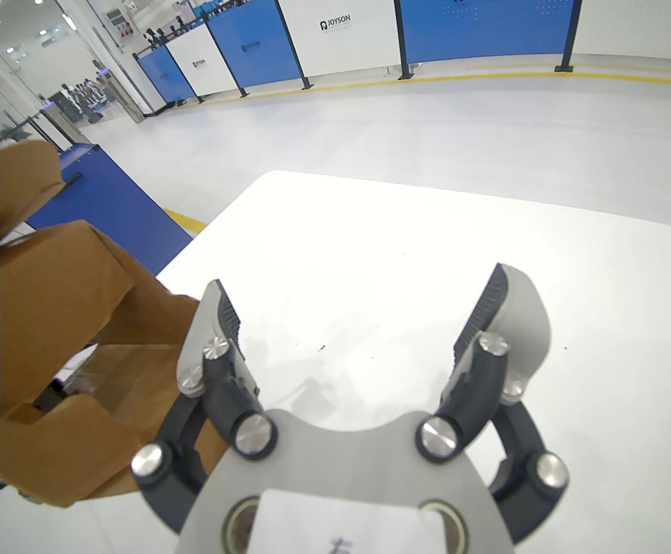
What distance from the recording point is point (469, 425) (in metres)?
0.06

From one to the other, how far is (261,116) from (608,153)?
3496mm

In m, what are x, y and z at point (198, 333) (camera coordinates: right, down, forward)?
(-0.052, 0.025, 0.089)

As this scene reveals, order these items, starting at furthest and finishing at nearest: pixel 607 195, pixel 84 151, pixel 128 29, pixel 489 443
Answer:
pixel 128 29 > pixel 607 195 > pixel 84 151 > pixel 489 443

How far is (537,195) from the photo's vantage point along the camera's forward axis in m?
1.28

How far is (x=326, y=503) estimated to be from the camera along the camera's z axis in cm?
4.6

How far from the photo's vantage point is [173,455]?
0.06m

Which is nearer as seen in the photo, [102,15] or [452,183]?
[452,183]

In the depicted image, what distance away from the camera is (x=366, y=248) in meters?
0.47

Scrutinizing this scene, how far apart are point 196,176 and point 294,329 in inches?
114.58

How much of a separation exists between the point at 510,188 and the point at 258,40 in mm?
3925

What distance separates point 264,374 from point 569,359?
392 mm

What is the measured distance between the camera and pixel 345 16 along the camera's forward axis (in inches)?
102.59

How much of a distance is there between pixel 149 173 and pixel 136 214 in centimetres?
258.9

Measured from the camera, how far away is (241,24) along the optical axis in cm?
324.2

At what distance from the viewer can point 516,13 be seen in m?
1.88

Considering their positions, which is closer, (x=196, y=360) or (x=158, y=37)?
(x=196, y=360)

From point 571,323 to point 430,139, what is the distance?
6.193 feet

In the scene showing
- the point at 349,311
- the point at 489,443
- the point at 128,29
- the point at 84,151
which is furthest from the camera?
the point at 128,29

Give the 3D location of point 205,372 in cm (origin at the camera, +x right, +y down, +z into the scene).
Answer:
(-4.2, 3.3, 7.6)

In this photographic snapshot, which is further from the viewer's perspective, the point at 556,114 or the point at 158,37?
the point at 158,37

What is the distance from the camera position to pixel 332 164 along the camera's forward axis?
79.48 inches

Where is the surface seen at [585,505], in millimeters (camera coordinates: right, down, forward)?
(225, 225, 206)
